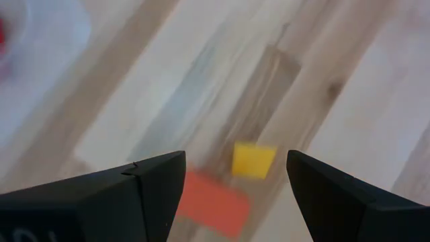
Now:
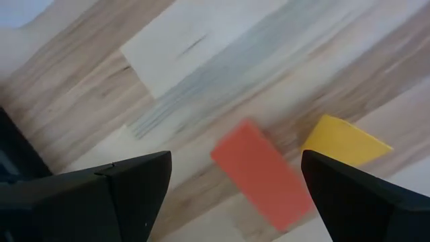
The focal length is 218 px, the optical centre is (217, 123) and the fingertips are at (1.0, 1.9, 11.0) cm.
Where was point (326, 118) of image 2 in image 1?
[238, 144]
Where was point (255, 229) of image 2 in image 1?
out of view
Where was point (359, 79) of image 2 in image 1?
[246, 111]
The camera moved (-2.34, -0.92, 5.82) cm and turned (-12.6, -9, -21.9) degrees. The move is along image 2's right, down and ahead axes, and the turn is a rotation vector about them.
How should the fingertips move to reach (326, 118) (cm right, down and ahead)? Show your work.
Match in image 1: (238, 144)
Lens distortion: small
Corrected for the turn = (238, 144) rotated by (12.6, 9, 21.9) degrees = (272, 110)
Shift in x = 272 - 326 = -54 px
Pixels from centre = 272 - 217 = 55 px
Depth = (focal length * move right - pixels from centre * move ahead) / shift = (218 * (-2.34) - 55 * 5.82) / (-54) = (-510.12 - 320.1) / (-54) = -830.22 / (-54) = 15.4 cm
Right of the camera = (x - centre x) * depth / focal length = (326 - 217) * 15.4 / 218 = 7.7 cm
Down from the camera = (y - centre y) * depth / focal length = (118 - 123) * 15.4 / 218 = -0.4 cm
Offset = (right, down, depth) - fingertips = (7.7, -0.4, 15.4) - (1.0, 1.9, 11.0) = (6.7, -2.3, 4.4) cm
Between the fingers? no
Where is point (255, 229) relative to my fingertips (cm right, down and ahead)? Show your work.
Match in image 1: out of view, so can't triangulate
Estimated depth: about 17.0 cm
Right of the camera = (x - centre x) * depth / focal length = (255 - 217) * 17.0 / 218 = 3.0 cm
Down from the camera = (y - centre y) * depth / focal length = (229 - 123) * 17.0 / 218 = 8.3 cm
Offset = (right, down, depth) - fingertips = (3.0, 8.3, 17.0) - (1.0, 1.9, 11.0) = (2.0, 6.4, 6.0) cm
Between the fingers? no
